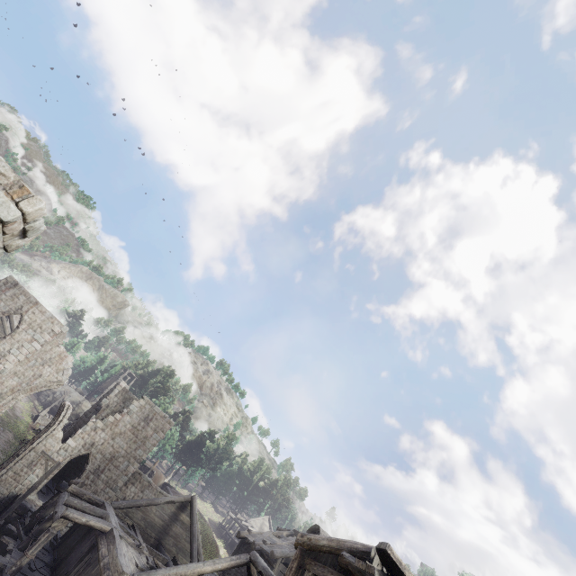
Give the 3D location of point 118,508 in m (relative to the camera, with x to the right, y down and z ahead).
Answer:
(-10.97, 14.23, 18.62)

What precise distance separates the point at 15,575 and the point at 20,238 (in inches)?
642

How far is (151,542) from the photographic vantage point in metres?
19.2

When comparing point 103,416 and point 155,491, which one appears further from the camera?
point 103,416

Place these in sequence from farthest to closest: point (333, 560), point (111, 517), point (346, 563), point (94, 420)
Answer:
point (94, 420)
point (111, 517)
point (333, 560)
point (346, 563)

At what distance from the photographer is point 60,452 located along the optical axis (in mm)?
22953

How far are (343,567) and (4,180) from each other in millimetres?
10905

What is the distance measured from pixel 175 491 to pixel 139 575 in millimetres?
36460

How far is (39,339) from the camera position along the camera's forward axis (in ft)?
76.8

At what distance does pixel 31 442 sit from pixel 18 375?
5197 millimetres

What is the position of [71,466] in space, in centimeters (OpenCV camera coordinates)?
(-2048, 1690, 2725)

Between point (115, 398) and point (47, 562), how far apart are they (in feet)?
54.9

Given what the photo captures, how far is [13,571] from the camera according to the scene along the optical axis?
499 inches

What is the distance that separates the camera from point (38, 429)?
37844 mm

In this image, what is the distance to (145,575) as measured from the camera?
11609 mm

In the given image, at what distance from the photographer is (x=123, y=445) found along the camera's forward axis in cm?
2561

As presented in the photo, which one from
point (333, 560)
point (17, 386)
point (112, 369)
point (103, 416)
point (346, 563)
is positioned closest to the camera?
point (346, 563)

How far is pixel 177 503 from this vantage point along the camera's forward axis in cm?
2072

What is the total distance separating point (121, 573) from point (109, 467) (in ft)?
53.7

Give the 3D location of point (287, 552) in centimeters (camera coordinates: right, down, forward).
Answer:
(-4, 2138, 2331)

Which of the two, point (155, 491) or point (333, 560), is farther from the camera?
point (155, 491)

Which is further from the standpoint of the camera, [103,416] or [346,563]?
[103,416]

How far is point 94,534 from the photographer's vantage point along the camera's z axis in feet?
49.7
